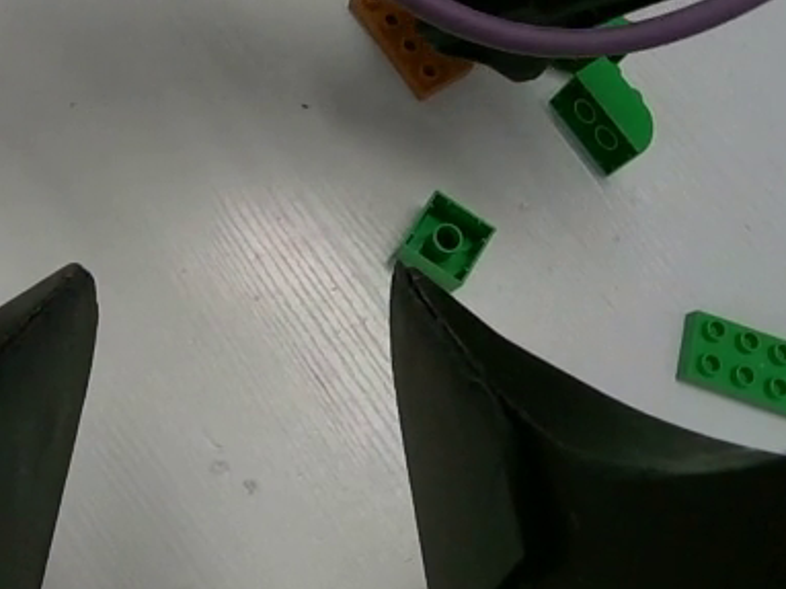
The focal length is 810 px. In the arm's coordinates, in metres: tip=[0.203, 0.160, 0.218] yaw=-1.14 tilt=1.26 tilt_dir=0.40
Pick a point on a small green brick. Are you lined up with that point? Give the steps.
Small green brick: pixel (774, 374)
Where the gripper would land, going straight down: (212, 409)
Offset right in the picture ≈ 0.252 m
Offset up in the picture ≈ 0.019 m
Picture right, in the arm's axes = (cos(yaw), sin(yaw)) = (cos(-1.14), sin(-1.14)) = (0.418, -0.909)
Picture up, in the arm's axes = (-sin(yaw), cos(yaw)) = (0.909, 0.418)
Move = offset right × picture right + offset up × picture up = 0.252 × (0.418, -0.909) + 0.019 × (0.909, 0.418) = (0.123, -0.221) m
Target = tip + move = (0.203, 0.160) + (0.123, -0.221) = (0.326, -0.061) m
Length of the move = √(0.123² + (-0.221)²) = 0.253 m
Lined up (within 0.02 m)? 0.253 ≥ 0.02, so no
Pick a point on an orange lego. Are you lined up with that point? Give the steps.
Orange lego: pixel (427, 70)
Where the gripper would land, going straight down: (212, 409)
Offset right in the picture ≈ 0.099 m
Offset up in the picture ≈ 0.161 m
Picture right, in the arm's axes = (cos(yaw), sin(yaw)) = (cos(-1.14), sin(-1.14)) = (0.418, -0.909)
Picture up, in the arm's axes = (-sin(yaw), cos(yaw)) = (0.909, 0.418)
Move = offset right × picture right + offset up × picture up = 0.099 × (0.418, -0.909) + 0.161 × (0.909, 0.418) = (0.188, -0.023) m
Target = tip + move = (0.203, 0.160) + (0.188, -0.023) = (0.391, 0.137) m
Length of the move = √(0.188² + (-0.023)²) = 0.189 m
Lined up (within 0.02 m)? 0.189 ≥ 0.02, so no
